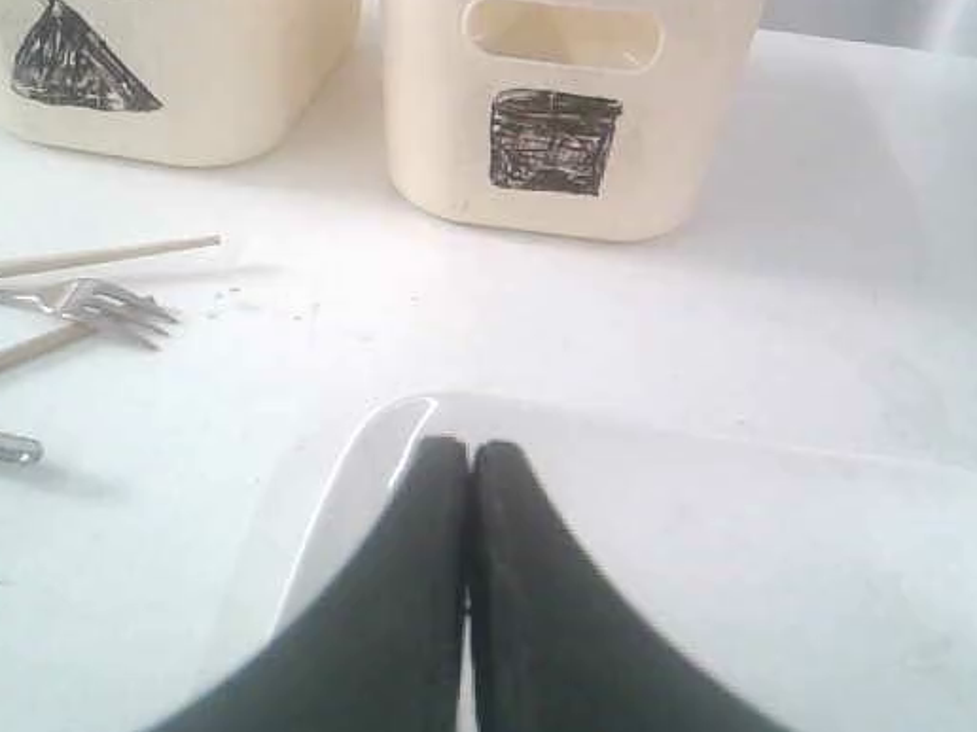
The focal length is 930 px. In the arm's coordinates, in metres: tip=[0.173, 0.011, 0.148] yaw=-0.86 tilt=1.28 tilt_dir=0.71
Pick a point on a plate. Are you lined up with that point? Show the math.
Plate: at (756, 557)
Where the gripper would land if lowered straight down: below the image
Gap right in the image ≈ 0.103 m
Gap up in the image ≈ 0.112 m
Image right, in the arm's axes = (cos(yaw), sin(yaw)) = (cos(-0.86), sin(-0.86)) = (0.652, -0.758)
Image up, in the arm's axes = (-sin(yaw), cos(yaw)) = (0.758, 0.652)
Move = gap right × image right + gap up × image up = 0.103 × (0.652, -0.758) + 0.112 × (0.758, 0.652) = (0.152, -0.005) m
Goal = tip + move = (0.173, 0.011) + (0.152, -0.005) = (0.325, 0.006) m
Distance to move = √(0.152² + (-0.005)²) = 0.152 m
Lined up (within 0.02 m)? 0.152 ≥ 0.02, so no
